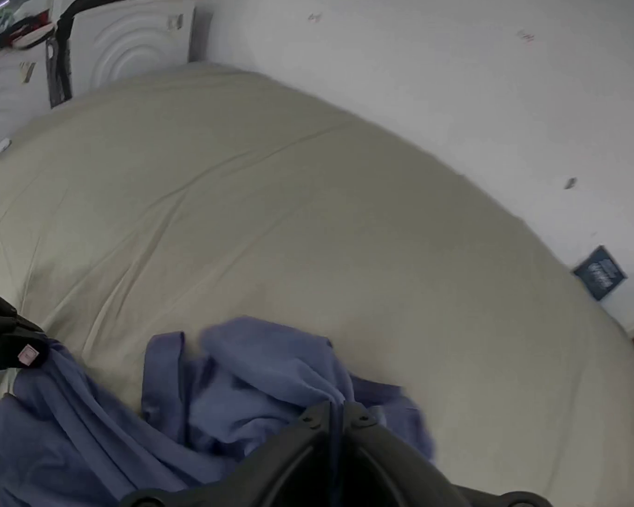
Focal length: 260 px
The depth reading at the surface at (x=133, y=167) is 35 cm.
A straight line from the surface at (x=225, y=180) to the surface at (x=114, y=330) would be 25 cm long.
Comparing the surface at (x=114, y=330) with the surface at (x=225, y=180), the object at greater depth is the surface at (x=225, y=180).
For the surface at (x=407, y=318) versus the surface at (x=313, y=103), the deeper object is the surface at (x=313, y=103).
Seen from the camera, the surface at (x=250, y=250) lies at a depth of 29 cm.
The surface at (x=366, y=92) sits 77 cm from the camera.
